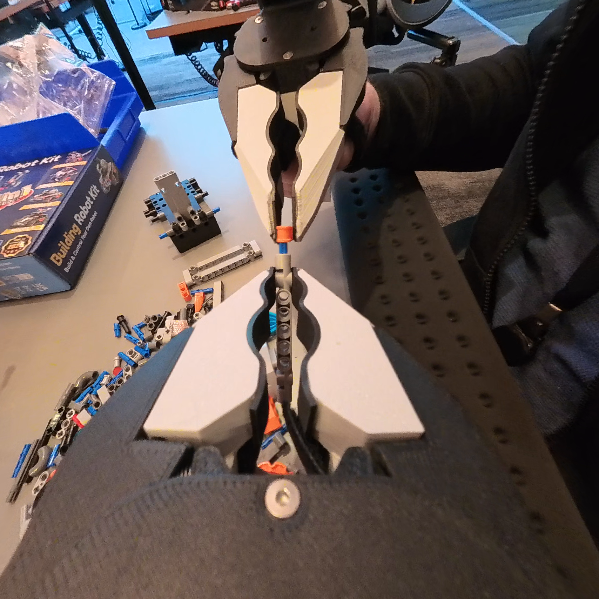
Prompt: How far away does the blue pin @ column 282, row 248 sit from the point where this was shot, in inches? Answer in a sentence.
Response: The blue pin @ column 282, row 248 has a depth from the camera of 5.7in.

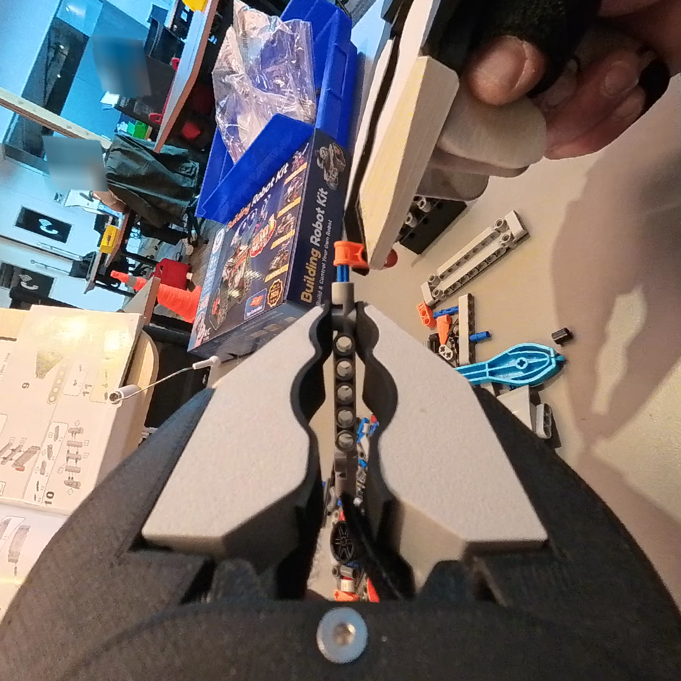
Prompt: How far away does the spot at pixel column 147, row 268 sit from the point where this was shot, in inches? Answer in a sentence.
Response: The spot at pixel column 147, row 268 has a depth from the camera of 194.5in.

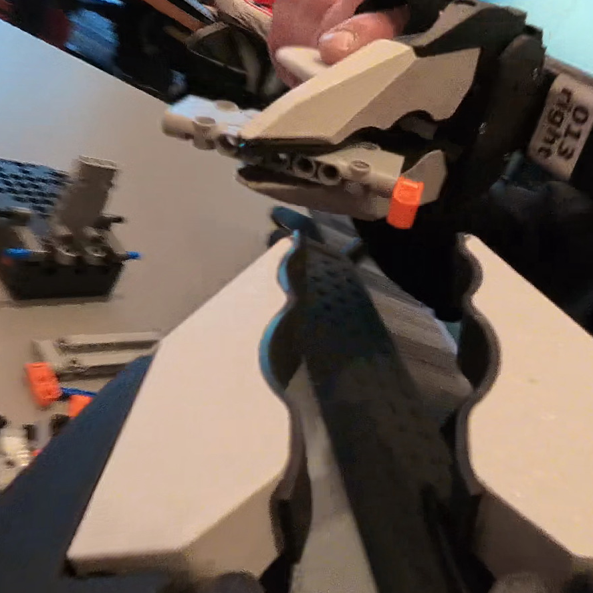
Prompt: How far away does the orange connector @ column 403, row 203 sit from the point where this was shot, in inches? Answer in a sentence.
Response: The orange connector @ column 403, row 203 has a depth from the camera of 5.8in.

